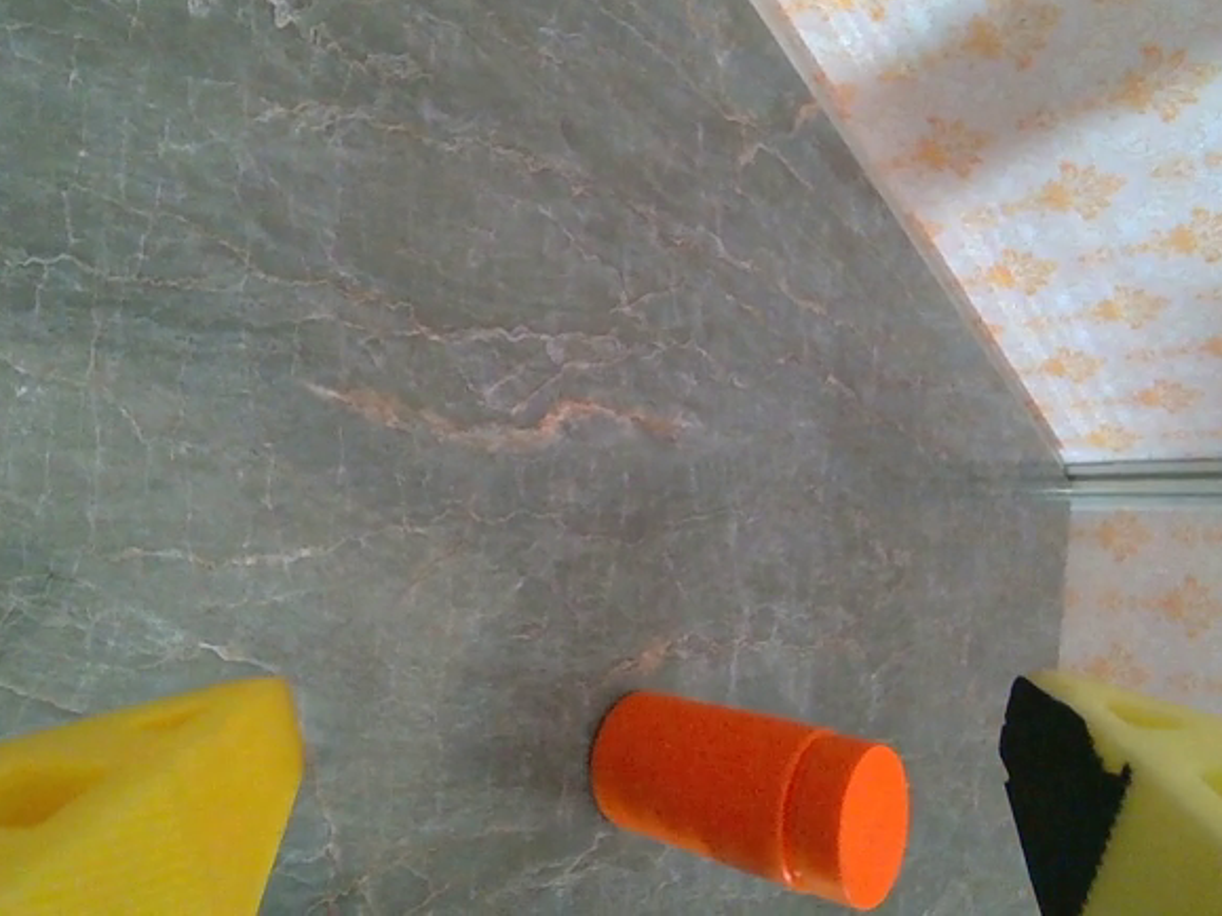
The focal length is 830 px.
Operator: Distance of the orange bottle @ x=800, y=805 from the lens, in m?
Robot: 0.264 m
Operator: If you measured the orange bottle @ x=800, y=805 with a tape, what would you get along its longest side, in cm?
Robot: 11.6 cm
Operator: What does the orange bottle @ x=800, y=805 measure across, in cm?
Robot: 5.0 cm
